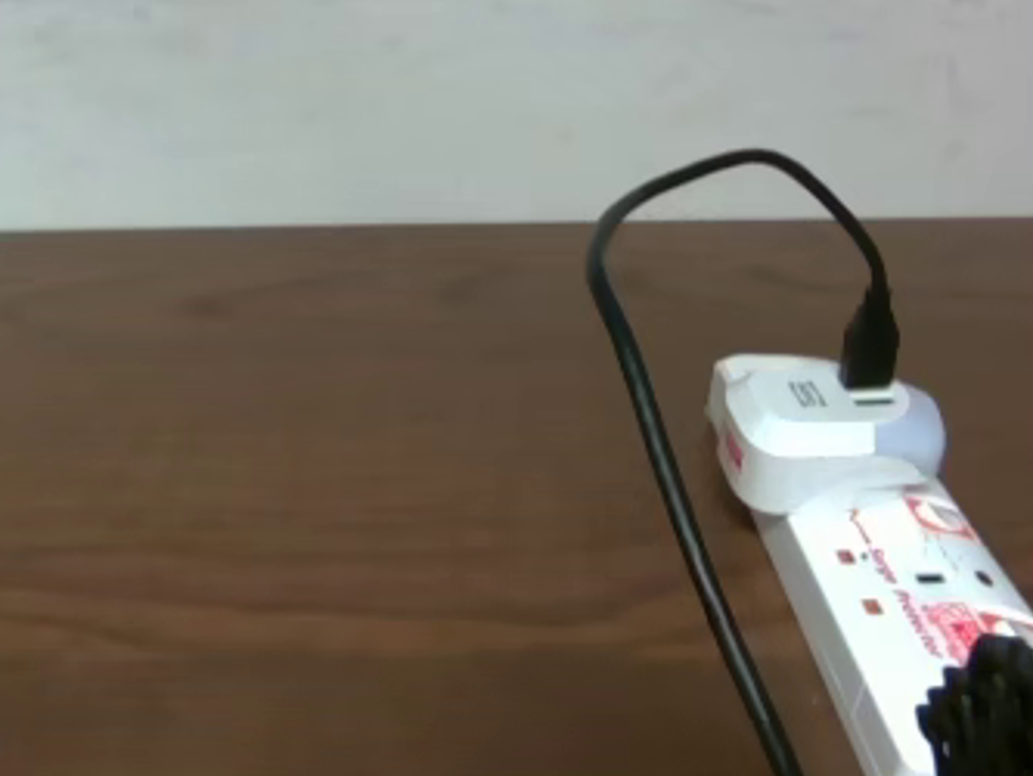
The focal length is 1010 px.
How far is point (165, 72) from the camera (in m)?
0.563
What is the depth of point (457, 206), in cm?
60.6
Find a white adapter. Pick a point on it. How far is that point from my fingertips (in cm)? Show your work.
Where the fingertips would meet: pixel (419, 749), depth ≈ 9.5 cm
White adapter: pixel (898, 585), depth ≈ 30.5 cm
Ahead = object depth − fingertip depth = 30.5 − 9.5 = 21.0 cm
Right of the fingertips ≈ 14.5 cm
Down from the fingertips ≈ 2.8 cm
Total distance = √(ahead² + right² + down²) = √(21.0² + 14.5² + 2.8²) = 25.7 cm
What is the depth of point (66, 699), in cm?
31.2
